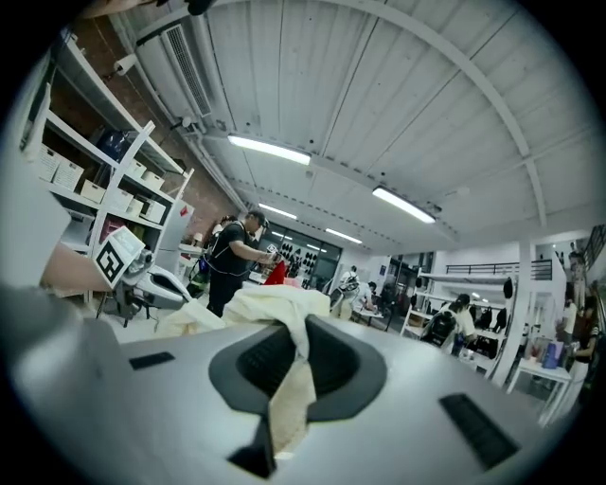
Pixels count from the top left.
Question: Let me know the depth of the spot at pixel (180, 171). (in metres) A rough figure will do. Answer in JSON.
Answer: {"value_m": 1.5}

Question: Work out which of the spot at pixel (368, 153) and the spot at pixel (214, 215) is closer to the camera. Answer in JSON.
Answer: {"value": "spot at pixel (368, 153)"}

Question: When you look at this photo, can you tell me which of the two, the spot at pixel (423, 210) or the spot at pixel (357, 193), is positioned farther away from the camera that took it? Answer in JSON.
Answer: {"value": "spot at pixel (357, 193)"}

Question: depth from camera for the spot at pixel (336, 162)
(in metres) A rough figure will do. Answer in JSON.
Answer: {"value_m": 2.1}

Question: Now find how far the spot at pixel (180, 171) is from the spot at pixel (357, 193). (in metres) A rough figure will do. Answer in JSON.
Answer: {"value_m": 3.1}

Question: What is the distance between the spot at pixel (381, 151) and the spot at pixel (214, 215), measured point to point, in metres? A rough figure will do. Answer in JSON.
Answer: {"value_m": 4.4}

